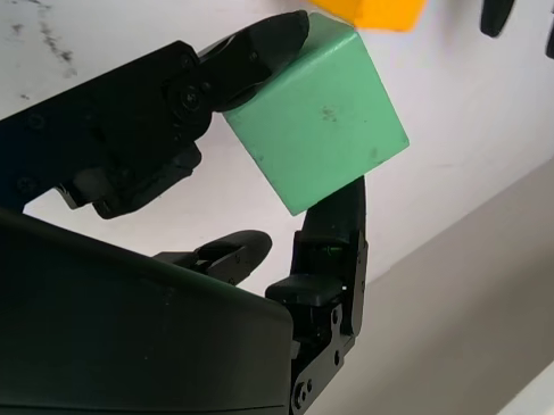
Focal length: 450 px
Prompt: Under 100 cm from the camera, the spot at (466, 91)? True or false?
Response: True

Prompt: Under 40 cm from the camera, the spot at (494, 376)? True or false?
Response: False

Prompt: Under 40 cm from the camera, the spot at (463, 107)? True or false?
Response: False

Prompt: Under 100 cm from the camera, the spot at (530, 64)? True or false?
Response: True

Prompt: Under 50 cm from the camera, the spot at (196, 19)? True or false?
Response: True

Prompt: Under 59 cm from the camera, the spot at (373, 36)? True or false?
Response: True

